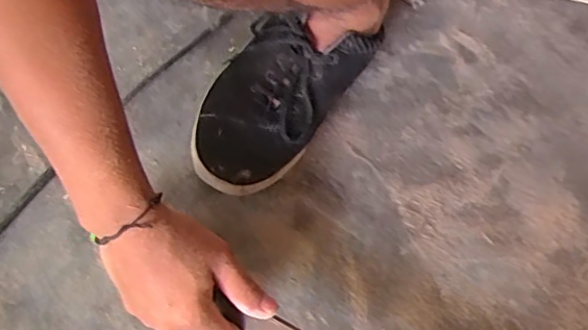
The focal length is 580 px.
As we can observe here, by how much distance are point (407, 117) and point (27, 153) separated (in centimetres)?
36.3

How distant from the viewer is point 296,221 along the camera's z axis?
511mm

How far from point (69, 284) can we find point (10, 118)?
0.181m

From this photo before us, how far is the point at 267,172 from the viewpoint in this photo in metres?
0.509

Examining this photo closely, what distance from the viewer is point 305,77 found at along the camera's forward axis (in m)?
0.520

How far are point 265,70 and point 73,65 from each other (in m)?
0.214

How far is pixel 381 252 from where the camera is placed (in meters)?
0.509

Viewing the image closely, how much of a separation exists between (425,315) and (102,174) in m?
0.287

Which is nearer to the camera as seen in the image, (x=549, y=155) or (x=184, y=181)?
(x=184, y=181)

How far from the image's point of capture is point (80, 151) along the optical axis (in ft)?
1.176

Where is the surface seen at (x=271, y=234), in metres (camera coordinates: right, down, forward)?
(-0.020, 0.060, 0.501)

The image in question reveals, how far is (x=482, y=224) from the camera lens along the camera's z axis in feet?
1.756

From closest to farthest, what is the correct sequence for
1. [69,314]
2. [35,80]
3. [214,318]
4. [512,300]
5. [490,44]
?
[35,80] → [214,318] → [69,314] → [512,300] → [490,44]

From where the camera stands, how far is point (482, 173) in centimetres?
56.1

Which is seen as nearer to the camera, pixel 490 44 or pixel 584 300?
pixel 584 300

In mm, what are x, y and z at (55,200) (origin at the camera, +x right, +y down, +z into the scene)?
(-213, 32, 504)

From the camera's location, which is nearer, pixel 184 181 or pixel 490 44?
pixel 184 181

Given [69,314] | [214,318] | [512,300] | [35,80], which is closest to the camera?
[35,80]

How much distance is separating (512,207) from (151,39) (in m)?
0.387

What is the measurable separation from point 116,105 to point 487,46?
421 millimetres

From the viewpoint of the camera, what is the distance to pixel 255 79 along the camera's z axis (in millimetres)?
525

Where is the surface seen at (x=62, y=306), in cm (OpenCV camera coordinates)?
(-18.9, 11.6, 46.0)

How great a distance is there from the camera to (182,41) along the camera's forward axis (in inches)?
23.60
